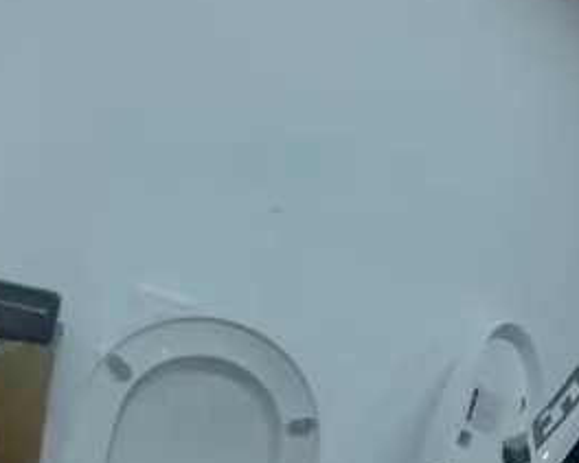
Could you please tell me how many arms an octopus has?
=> Eight arms
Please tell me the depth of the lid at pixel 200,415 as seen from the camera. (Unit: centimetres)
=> 39.5
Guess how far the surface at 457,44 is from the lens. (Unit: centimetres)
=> 93.1
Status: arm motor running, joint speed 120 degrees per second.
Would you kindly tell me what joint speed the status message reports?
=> The reported joint speed is 120 degrees per second.
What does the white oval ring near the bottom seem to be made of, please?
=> Smooth, hard plastic
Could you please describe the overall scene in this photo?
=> Most of the photo is a plain, pale bluish-white surface. Along the bottom are a white oval ring that looks like a toilet seat and another rounded white item with a label. A brown and black object is partly visible at the left edge, and a black-and-white part shows in the lower right corner.
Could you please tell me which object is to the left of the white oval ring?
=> A brown object with a black top part is to the left of the white oval ring.
